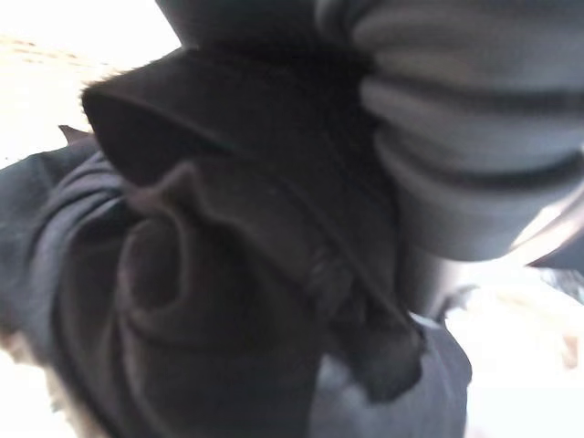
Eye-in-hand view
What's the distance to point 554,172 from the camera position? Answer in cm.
7 cm

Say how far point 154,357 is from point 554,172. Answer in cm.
11 cm

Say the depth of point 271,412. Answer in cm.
7 cm

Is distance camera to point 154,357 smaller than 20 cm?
Yes

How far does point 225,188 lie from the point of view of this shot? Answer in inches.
3 in

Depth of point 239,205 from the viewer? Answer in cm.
8 cm

